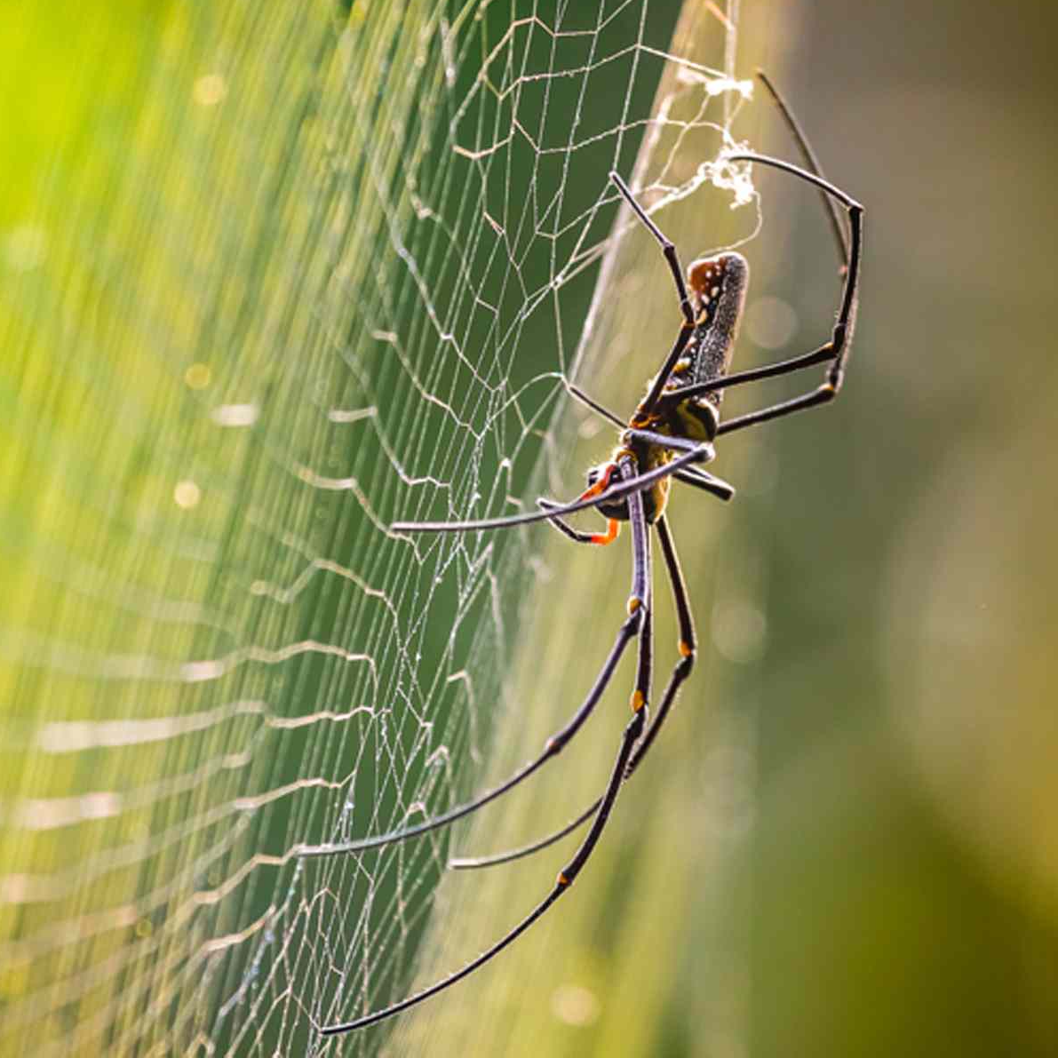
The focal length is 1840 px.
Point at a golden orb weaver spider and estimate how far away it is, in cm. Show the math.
Position in the image: (640, 501)
Edges: (380, 1019), (810, 147)
Span in pixels = √((810 − 380)² + (1019 − 147)²) = 972 px
Physical span ≈ 12.5 cm
Depth = focal length × physical span ÷ span in pixels = 1840 × 12.5 ÷ 972 = 23.7 cm
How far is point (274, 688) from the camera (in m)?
0.260
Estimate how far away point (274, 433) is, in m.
0.257
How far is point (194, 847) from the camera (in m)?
0.258
